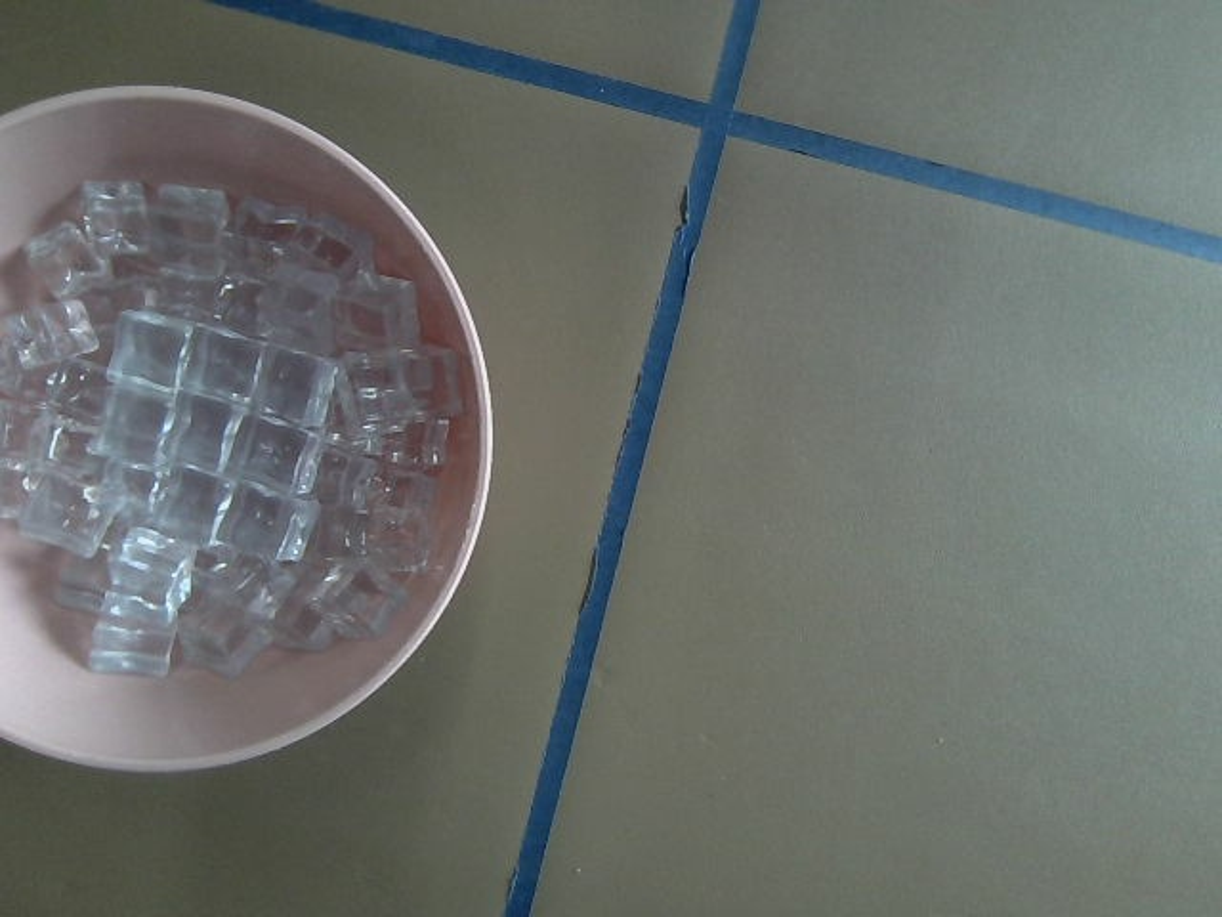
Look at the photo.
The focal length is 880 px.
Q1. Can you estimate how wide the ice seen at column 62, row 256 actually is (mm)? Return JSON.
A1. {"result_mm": 20}

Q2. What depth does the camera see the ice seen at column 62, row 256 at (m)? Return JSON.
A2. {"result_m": 0.300}

